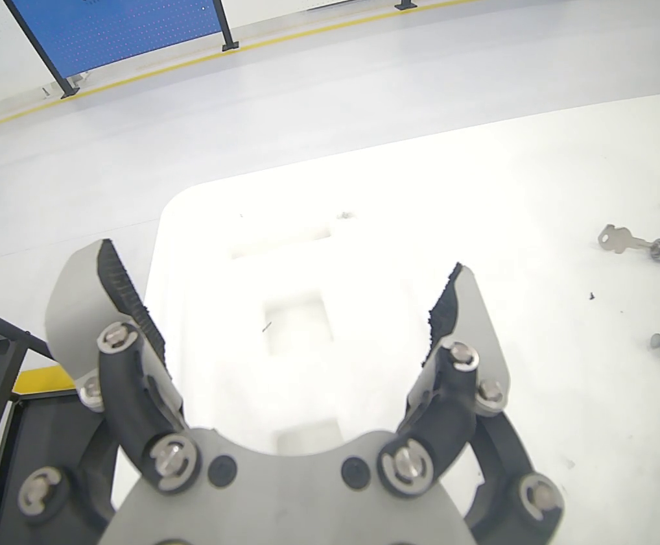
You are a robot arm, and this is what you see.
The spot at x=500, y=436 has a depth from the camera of 0.08 meters.
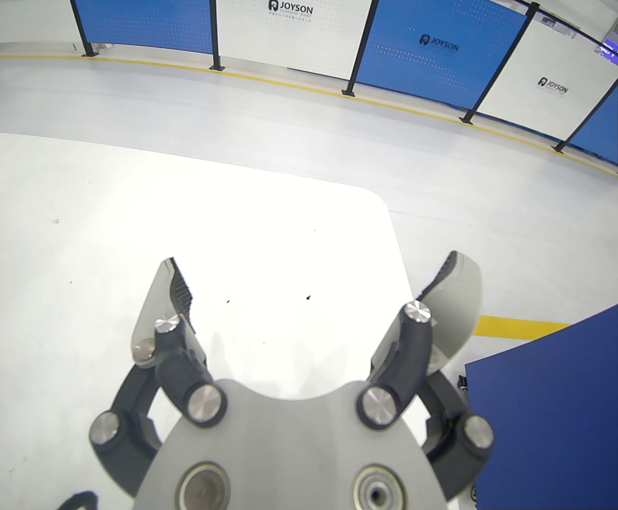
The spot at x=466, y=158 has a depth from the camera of 1.98 meters.
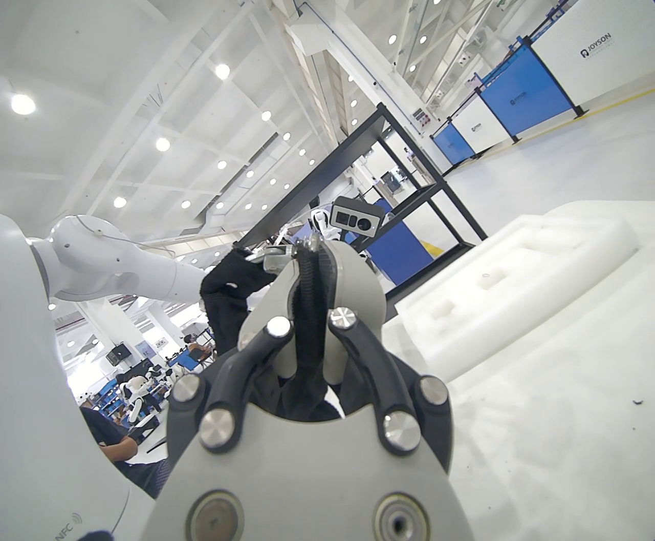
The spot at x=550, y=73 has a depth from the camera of 2.32 meters.
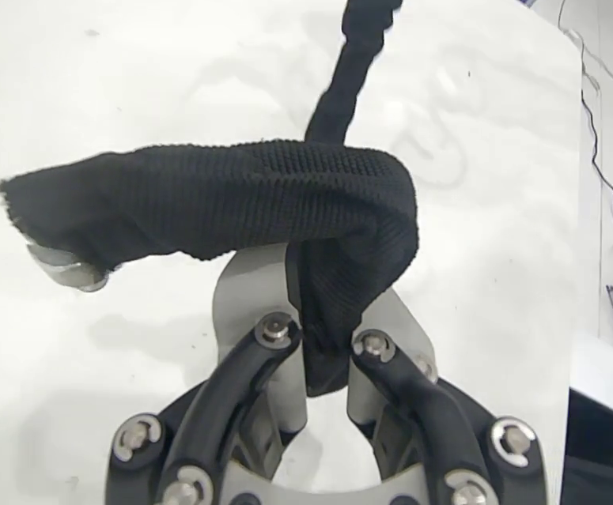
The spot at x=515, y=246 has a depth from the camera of 0.29 meters.
